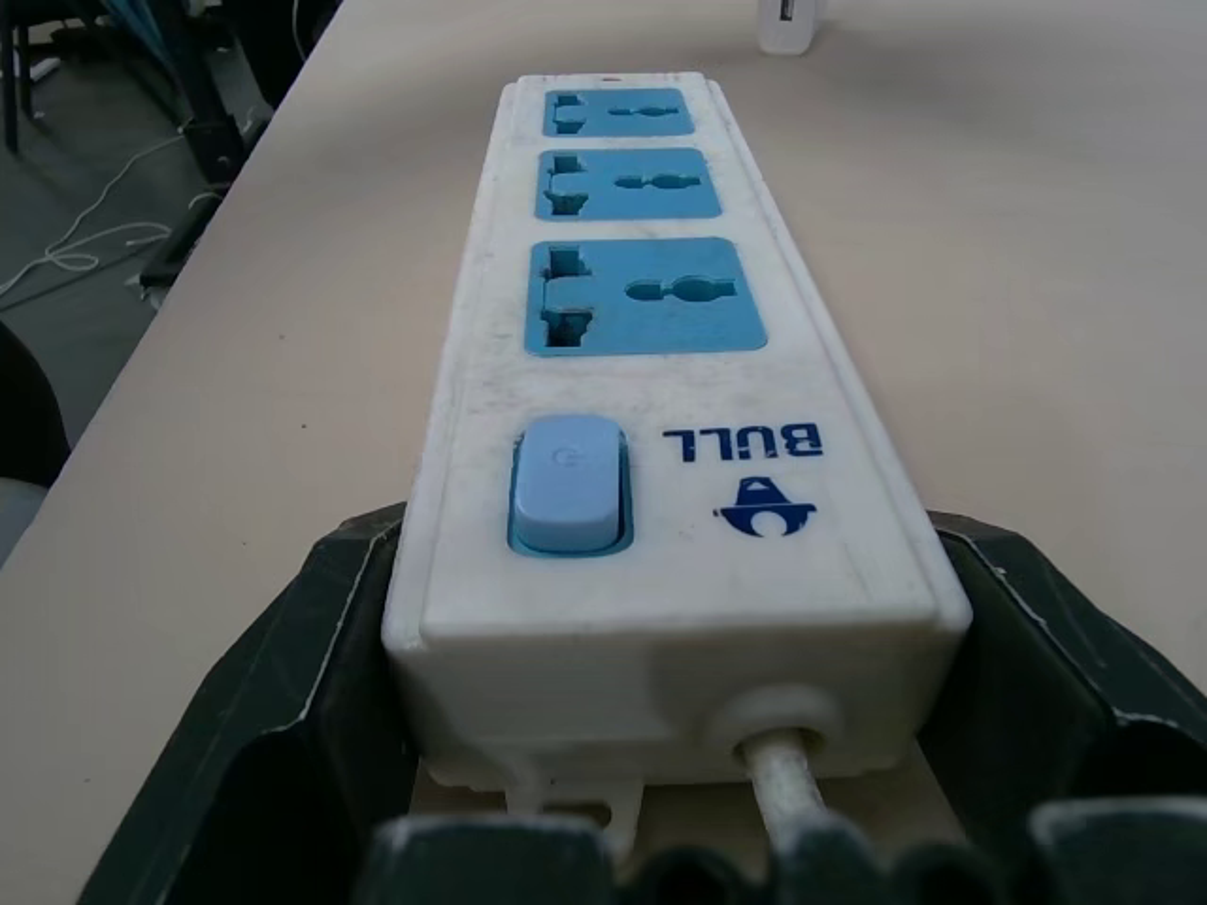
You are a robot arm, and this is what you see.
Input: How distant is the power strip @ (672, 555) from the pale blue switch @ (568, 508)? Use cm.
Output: Approx. 1.1 cm
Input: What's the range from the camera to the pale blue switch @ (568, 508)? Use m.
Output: Approx. 0.072 m
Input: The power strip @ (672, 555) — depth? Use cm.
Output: Approx. 7.2 cm
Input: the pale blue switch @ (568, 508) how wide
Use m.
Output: Approx. 0.011 m
